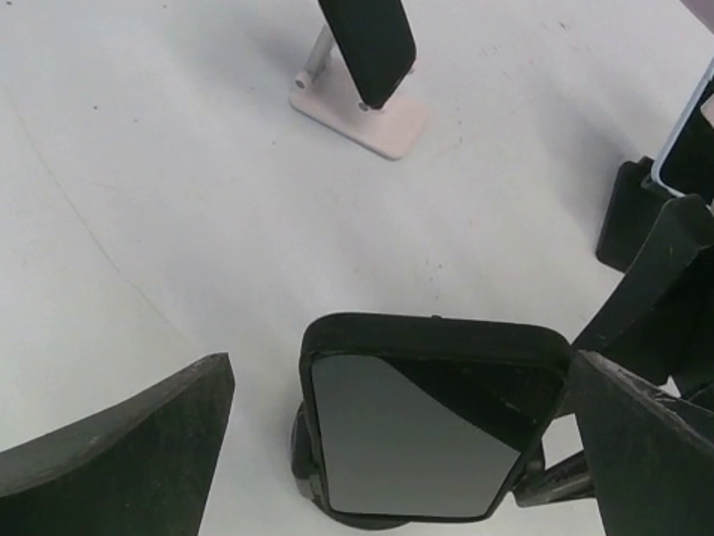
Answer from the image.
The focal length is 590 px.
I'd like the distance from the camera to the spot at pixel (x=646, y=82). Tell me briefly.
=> 58.3 cm or so.
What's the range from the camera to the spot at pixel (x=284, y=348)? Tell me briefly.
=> It's about 42.0 cm away.
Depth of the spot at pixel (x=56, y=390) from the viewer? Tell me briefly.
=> It's 39.1 cm away.
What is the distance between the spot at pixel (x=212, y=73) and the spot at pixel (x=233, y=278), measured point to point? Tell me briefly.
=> ~19.3 cm
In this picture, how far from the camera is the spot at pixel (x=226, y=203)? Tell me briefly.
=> 46.4 cm, roughly.
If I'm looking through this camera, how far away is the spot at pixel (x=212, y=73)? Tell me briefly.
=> Depth: 51.6 cm.
